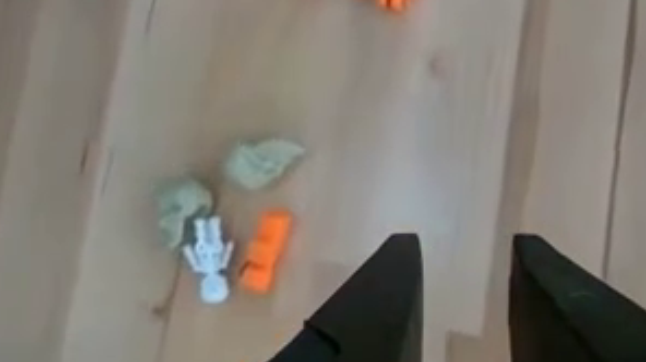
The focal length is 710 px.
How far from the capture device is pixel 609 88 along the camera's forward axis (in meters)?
0.28

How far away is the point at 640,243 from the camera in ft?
0.89

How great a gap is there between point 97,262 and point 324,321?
265 millimetres

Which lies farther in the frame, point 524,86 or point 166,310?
point 166,310

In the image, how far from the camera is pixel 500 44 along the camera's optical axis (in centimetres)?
29.2

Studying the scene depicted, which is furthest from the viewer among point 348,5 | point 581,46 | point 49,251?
point 49,251

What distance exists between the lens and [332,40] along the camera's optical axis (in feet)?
1.01

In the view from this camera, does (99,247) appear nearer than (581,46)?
No

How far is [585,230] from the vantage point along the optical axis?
0.904 ft

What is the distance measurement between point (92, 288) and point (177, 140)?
0.07 m

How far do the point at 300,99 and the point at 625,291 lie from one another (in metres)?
0.16

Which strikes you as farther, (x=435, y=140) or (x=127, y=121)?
(x=127, y=121)

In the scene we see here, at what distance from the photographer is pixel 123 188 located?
0.33m

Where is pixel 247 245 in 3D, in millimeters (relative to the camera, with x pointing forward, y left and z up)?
(306, 30, -27)

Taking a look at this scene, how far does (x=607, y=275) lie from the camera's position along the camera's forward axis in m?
0.27

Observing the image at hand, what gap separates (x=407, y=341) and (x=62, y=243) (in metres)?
0.28

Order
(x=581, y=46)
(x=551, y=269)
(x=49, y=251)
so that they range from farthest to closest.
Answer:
(x=49, y=251), (x=581, y=46), (x=551, y=269)

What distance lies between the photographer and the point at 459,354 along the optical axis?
0.927 ft

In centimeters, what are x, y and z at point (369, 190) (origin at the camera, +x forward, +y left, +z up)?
(29.8, -2.0, -0.4)

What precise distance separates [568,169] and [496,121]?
3.5cm

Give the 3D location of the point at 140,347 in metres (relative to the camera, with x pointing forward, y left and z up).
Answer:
(0.315, 0.075, -0.070)

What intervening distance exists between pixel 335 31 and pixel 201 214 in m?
0.10

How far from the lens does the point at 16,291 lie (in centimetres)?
33.1
